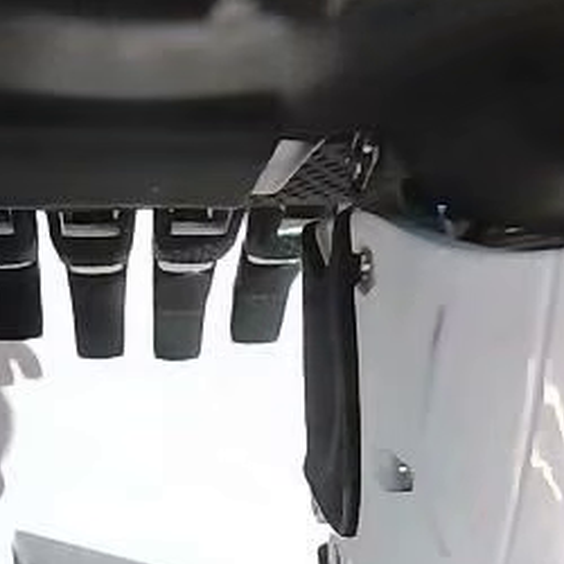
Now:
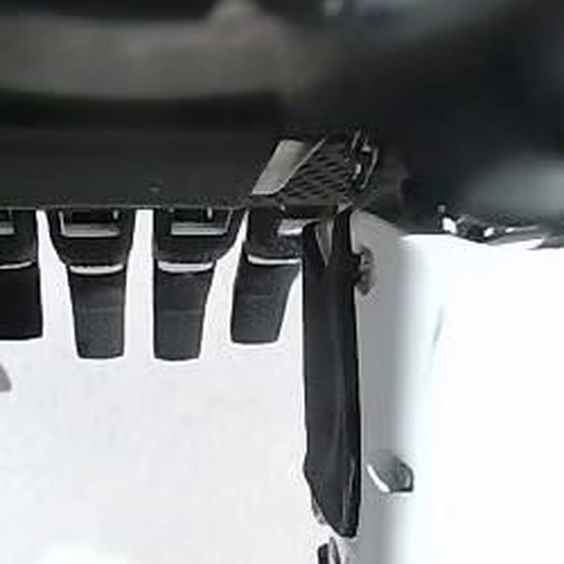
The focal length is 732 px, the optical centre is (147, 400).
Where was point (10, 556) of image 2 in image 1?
[19, 477]
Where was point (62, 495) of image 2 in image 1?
[71, 415]
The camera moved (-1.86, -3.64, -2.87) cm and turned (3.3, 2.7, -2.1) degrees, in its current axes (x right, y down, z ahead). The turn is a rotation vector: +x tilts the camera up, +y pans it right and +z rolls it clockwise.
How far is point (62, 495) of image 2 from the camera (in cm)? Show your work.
Match in image 1: (71, 415)
Lens distortion: small
Without the rotation = (71, 415) rotated by (-3.3, -2.7, 2.1) degrees = (34, 454)
Shift in y = 454 − 495 = -41 px
Pixels from centre = 454 − 400 = 54 px
Depth = (focal length × move down − pixels from centre × move ahead) / shift = (732 × (-3.64) − 54 × (-2.87)) / (-41) = (-2664.48 − (-154.98)) / (-41) = -2509.5 / (-41) = 61.2 cm
